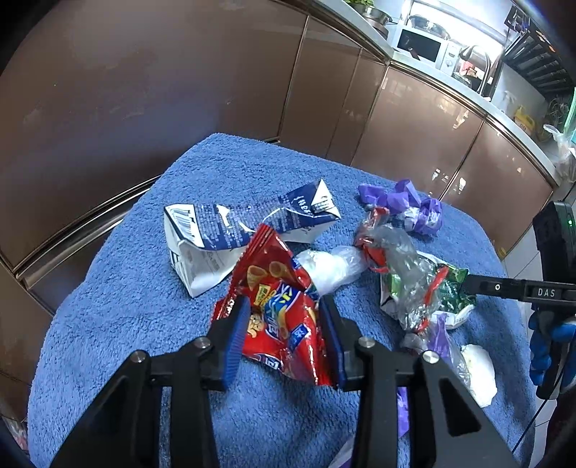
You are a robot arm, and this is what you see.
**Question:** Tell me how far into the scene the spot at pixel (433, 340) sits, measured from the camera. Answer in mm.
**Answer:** 120 millimeters

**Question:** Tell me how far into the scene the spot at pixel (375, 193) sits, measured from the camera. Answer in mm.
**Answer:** 247 millimeters

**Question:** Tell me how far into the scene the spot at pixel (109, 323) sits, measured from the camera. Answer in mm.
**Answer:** 111 millimeters

